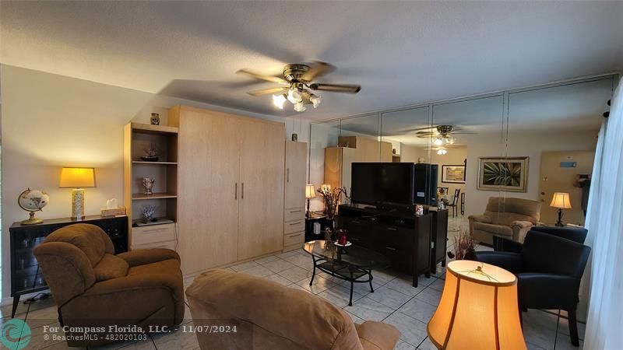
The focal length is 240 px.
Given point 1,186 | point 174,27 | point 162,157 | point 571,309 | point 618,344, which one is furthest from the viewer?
point 162,157

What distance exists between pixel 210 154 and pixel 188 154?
0.29 metres

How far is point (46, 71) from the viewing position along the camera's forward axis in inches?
106

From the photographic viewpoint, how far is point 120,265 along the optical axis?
2258mm

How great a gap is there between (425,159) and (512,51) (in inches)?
70.9

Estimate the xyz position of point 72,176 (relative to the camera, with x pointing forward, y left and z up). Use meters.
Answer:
(2.66, 2.62, -0.01)

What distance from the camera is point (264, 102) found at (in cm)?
375

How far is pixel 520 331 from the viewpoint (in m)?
0.90

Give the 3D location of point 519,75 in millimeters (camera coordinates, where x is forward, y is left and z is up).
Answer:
(2490, -2128, 1018)

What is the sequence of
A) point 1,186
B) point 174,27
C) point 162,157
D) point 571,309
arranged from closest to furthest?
point 174,27 < point 571,309 < point 1,186 < point 162,157

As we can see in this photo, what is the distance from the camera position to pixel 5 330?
2.14 meters

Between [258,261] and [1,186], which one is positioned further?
[258,261]

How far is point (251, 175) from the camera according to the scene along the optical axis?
154 inches

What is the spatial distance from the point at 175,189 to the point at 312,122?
2.99 m

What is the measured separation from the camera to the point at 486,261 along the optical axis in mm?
2566

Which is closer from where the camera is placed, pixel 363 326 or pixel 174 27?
pixel 363 326

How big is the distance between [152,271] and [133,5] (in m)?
2.21

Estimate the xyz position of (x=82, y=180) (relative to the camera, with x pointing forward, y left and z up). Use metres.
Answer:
(2.71, 2.55, -0.07)

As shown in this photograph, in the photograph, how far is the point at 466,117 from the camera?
3.35m

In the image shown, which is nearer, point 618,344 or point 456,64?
point 618,344

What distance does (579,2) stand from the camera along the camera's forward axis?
141cm

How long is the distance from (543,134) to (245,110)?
13.6 feet

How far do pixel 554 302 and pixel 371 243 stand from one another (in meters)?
1.97
